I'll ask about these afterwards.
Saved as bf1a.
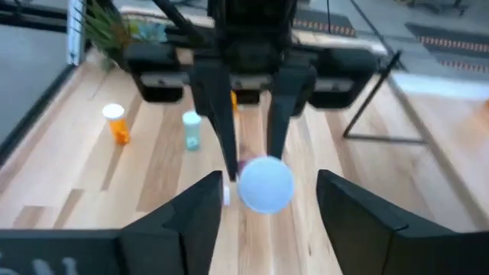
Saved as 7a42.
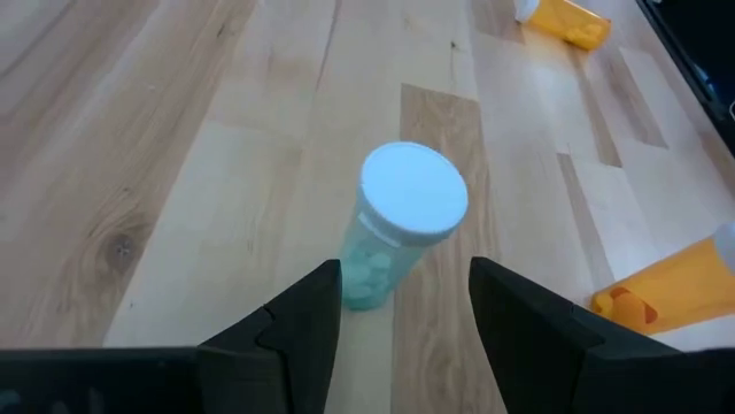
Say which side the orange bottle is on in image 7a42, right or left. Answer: Right
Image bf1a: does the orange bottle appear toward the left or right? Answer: Left
